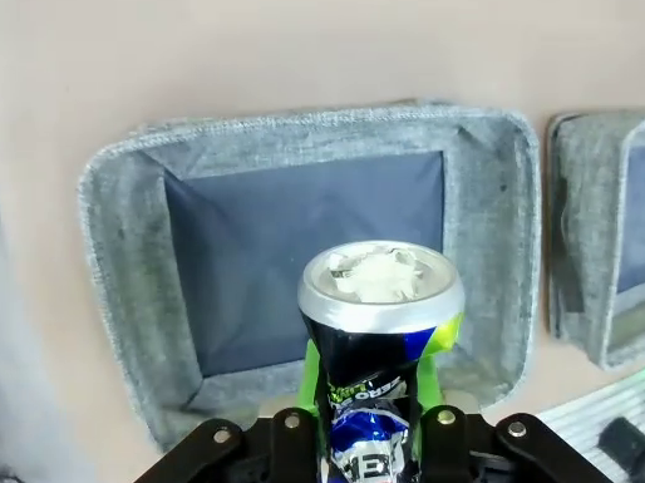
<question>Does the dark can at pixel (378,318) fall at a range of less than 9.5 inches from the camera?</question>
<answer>yep</answer>
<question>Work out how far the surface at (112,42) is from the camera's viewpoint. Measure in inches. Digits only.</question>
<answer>11.0</answer>
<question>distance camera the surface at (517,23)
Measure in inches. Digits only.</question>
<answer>12.9</answer>
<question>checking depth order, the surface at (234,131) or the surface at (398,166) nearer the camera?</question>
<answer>surface at (234,131)</answer>
